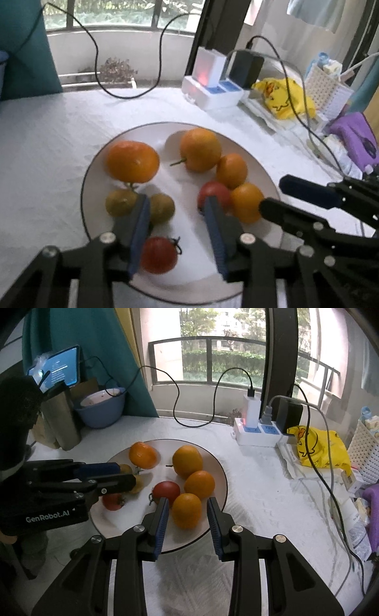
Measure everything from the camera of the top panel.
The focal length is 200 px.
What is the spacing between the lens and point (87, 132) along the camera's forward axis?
0.689ft

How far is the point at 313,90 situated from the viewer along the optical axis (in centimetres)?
38.7

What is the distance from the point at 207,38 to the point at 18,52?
0.349m

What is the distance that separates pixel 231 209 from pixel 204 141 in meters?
0.067

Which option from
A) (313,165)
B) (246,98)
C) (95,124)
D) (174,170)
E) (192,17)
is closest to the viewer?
(174,170)

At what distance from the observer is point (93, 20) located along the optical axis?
4.101 ft

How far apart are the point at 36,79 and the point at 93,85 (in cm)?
141.6

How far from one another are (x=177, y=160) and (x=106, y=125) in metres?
0.101

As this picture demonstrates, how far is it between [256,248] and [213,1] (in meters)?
0.425

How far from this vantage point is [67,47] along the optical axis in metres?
1.211

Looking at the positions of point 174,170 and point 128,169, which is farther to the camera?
point 174,170

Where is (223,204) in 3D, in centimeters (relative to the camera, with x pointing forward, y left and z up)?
(16.2, -2.9, -4.2)

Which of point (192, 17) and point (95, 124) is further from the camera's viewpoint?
point (192, 17)

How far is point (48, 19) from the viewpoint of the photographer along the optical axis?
103.5 centimetres

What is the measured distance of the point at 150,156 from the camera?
160 mm

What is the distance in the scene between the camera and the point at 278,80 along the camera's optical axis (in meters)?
0.314

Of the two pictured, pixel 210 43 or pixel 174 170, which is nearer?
pixel 174 170

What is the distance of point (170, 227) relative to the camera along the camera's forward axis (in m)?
0.158

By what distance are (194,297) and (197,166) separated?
0.392 feet

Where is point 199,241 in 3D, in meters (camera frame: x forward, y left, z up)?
(0.157, -0.009, -0.074)

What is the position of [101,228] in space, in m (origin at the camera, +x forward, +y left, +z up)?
(0.126, 0.062, -0.054)

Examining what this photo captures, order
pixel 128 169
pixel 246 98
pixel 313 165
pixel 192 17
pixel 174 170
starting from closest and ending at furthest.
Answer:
1. pixel 128 169
2. pixel 174 170
3. pixel 313 165
4. pixel 246 98
5. pixel 192 17

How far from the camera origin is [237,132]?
28.7cm
